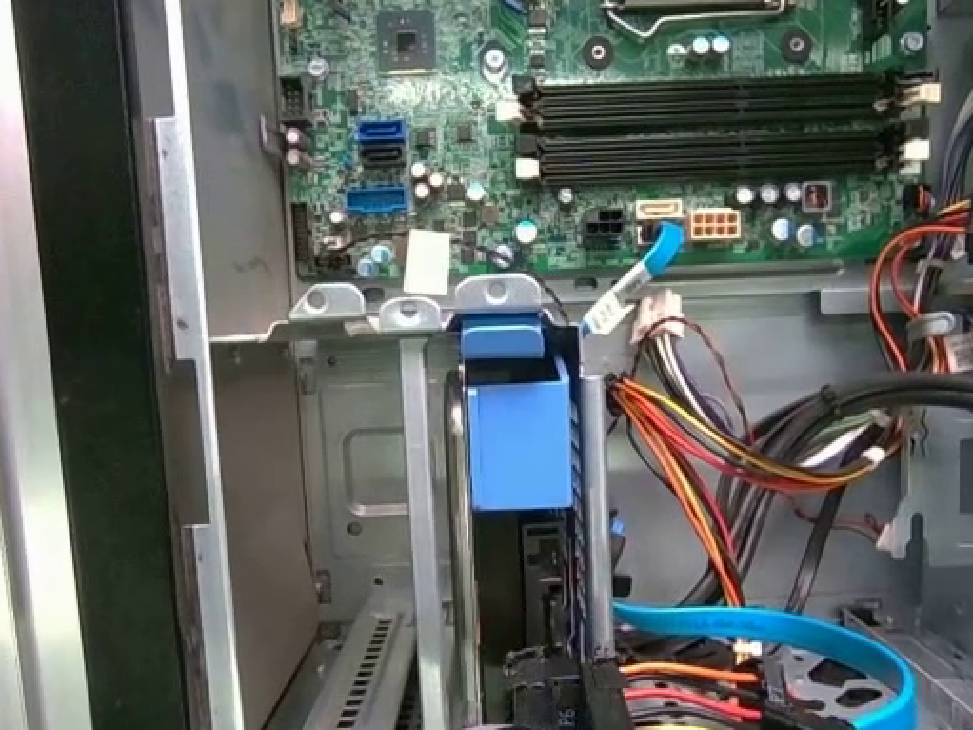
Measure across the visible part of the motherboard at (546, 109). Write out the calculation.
Physical span ≈ 24.3 cm
Edge pixels: (280, 109), (928, 109)
Apparent span = 928 - 280 = 648 px
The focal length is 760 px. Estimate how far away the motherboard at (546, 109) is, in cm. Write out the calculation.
Depth = focal length * physical span / apparent span = 760 * 24.3 / 648 = 28.5 cm
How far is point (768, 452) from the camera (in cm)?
26.1
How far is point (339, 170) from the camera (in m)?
0.290
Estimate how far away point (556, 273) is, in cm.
30.1
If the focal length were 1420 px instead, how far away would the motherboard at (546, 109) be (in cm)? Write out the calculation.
Depth = focal length * physical span / apparent span = 1420 * 24.3 / 648 = 53.2 cm
